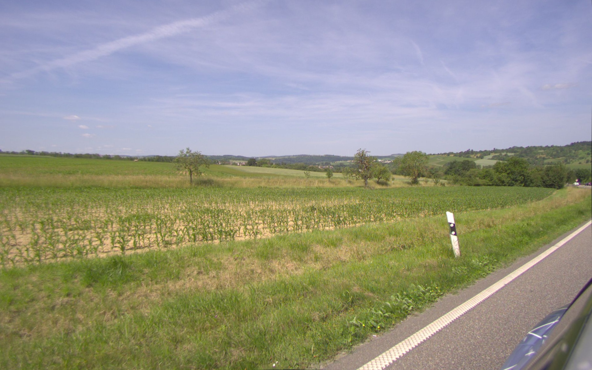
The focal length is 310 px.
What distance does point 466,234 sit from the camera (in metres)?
8.86

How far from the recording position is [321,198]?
24840mm

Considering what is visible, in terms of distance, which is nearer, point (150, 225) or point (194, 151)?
point (150, 225)

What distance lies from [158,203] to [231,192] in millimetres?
10772

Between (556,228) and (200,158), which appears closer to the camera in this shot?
(556,228)

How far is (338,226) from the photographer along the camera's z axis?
1206 cm

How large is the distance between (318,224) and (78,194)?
16189mm

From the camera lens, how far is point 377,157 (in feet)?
169

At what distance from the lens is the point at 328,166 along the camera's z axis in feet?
218

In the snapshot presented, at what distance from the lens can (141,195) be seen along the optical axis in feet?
69.9

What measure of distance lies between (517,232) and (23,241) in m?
12.8

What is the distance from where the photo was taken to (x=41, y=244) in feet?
25.5

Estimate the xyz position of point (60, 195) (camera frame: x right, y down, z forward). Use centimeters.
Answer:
(-1427, 85, 1888)

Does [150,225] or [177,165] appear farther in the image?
[177,165]

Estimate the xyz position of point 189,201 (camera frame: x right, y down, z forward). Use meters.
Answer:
(-6.68, 1.22, 19.87)

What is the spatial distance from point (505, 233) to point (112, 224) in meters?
11.8

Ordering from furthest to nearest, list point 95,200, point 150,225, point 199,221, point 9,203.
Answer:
1. point 95,200
2. point 9,203
3. point 199,221
4. point 150,225

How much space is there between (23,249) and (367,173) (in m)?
46.1

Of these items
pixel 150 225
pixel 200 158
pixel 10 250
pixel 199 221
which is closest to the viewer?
pixel 10 250

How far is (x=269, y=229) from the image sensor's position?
10809 mm

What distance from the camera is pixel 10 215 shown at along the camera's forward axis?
12.0 m

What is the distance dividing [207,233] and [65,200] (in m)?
10.4

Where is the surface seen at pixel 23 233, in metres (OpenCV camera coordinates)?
(-7.78, 1.46, 8.87)
